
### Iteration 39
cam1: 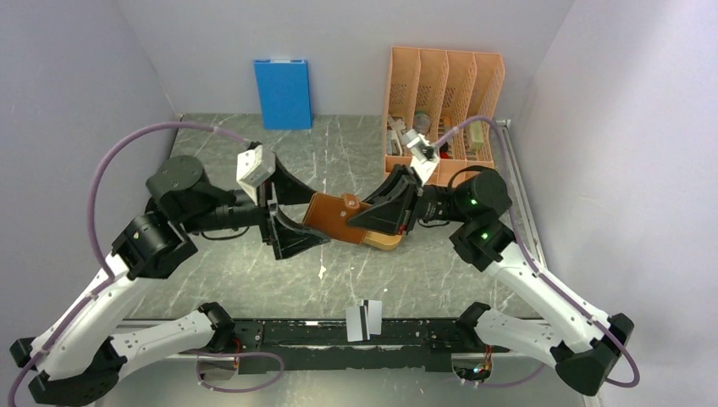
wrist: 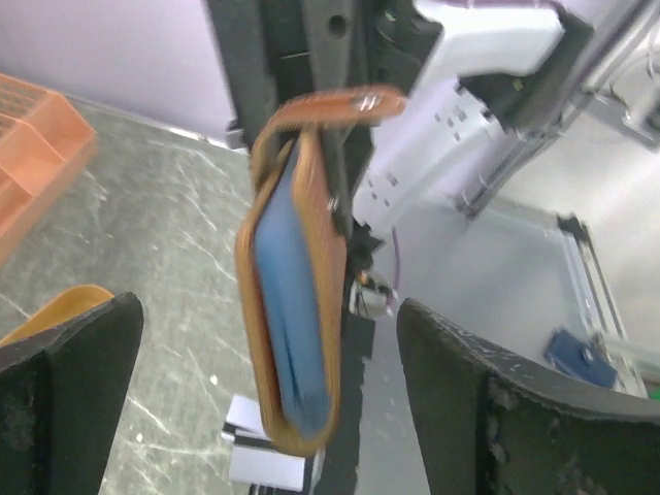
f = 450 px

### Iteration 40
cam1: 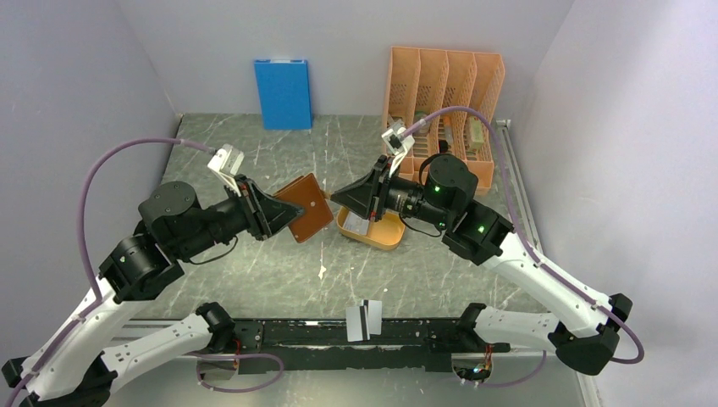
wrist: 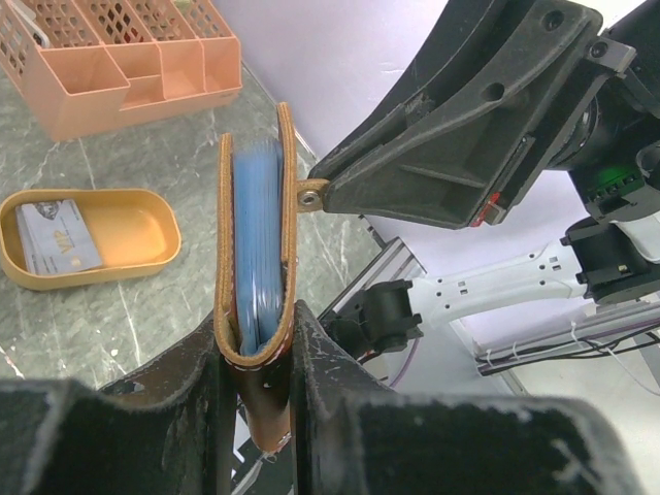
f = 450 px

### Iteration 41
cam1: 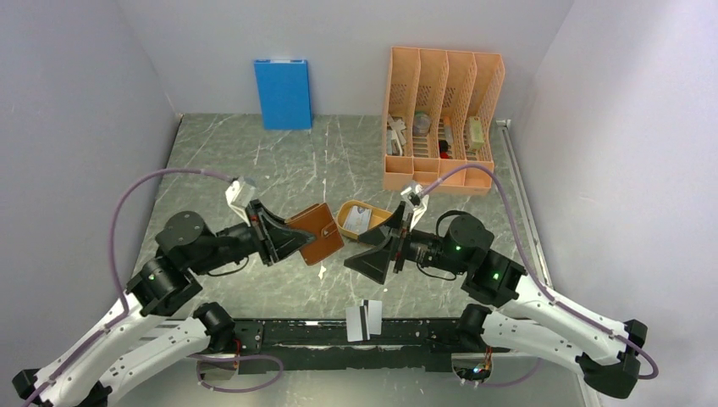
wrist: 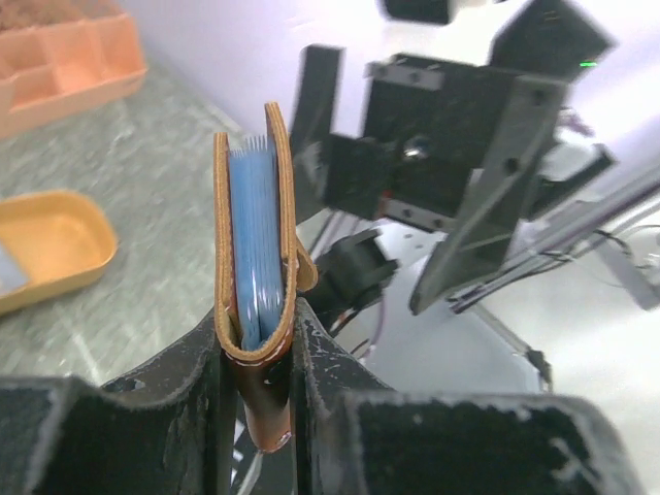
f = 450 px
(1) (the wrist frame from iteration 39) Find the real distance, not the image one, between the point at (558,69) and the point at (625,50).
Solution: 28.3 cm
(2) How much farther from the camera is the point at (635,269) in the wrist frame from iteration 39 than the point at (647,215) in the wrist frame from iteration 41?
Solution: 61.4 cm
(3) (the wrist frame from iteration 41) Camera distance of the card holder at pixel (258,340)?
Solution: 10.7 cm
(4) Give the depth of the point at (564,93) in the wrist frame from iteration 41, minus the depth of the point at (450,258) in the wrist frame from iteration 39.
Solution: -59.5 cm
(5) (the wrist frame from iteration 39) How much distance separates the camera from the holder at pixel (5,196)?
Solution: 54.7 cm
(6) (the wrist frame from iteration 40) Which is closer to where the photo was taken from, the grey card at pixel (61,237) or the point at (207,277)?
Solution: the grey card at pixel (61,237)
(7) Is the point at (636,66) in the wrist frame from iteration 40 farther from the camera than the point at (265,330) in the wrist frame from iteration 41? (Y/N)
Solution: Y
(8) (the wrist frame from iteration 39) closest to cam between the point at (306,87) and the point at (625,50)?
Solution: the point at (306,87)
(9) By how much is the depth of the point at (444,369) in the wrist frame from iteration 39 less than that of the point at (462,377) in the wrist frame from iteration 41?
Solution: 67.6 cm
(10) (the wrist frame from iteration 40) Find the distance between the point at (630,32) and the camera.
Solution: 23.4 cm
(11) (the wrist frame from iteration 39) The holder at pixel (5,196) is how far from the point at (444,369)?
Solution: 64.1 cm
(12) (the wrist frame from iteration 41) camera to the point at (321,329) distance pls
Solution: 11.1 cm
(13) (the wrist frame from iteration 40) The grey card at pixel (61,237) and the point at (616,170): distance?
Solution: 49.3 cm
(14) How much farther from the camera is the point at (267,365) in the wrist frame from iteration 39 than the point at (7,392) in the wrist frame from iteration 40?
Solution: 7.9 cm
